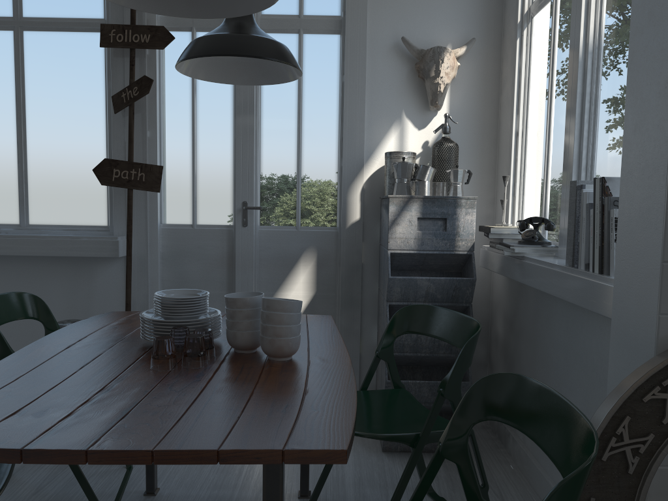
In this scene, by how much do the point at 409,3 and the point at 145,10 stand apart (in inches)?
88.5

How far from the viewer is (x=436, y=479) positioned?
311 centimetres

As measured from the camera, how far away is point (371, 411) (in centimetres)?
251

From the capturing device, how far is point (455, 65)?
373 centimetres

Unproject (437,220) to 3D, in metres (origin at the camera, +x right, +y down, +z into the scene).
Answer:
(0.59, -0.23, 3.33)

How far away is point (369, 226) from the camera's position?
13.0 ft

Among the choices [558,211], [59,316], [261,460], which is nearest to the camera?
[261,460]

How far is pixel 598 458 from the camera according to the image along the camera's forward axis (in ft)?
5.16

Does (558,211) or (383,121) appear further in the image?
(383,121)

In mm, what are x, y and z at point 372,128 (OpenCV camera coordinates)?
(262, -895, 3898)

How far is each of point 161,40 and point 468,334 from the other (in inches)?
107

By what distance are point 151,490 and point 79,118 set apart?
2516 mm

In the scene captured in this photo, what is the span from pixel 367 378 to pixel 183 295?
1019mm

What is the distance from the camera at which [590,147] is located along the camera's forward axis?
8.52 feet

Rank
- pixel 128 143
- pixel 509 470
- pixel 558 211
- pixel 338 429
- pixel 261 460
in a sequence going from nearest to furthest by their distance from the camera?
pixel 261 460, pixel 338 429, pixel 558 211, pixel 509 470, pixel 128 143

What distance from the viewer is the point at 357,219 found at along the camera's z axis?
394 cm

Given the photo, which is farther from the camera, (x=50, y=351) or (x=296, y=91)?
(x=296, y=91)

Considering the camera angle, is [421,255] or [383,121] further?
[383,121]

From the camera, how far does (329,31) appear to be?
3889 mm

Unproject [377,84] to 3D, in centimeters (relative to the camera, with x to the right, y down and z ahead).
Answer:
(29, -118, 387)

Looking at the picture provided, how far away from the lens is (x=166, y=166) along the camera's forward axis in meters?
3.98

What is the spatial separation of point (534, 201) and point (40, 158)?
3.26 meters

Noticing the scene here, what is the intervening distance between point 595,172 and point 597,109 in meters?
0.28
